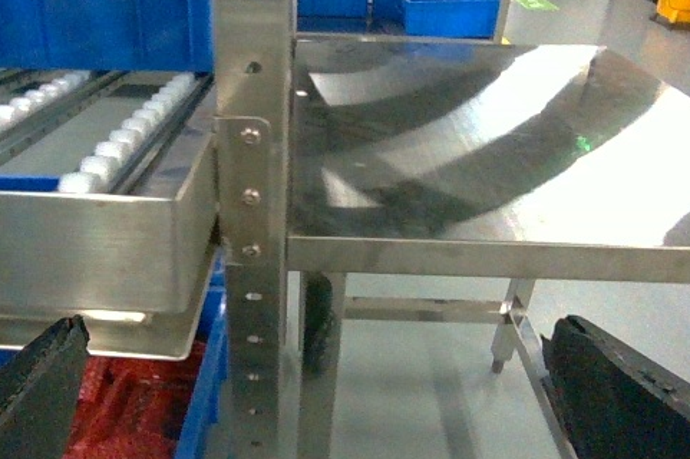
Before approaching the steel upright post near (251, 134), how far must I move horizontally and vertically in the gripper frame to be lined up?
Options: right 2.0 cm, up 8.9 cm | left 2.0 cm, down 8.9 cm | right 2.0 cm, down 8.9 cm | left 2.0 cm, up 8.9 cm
left 2.0 cm, down 8.9 cm
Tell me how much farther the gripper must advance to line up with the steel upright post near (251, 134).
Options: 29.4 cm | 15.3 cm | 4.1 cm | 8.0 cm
29.4 cm
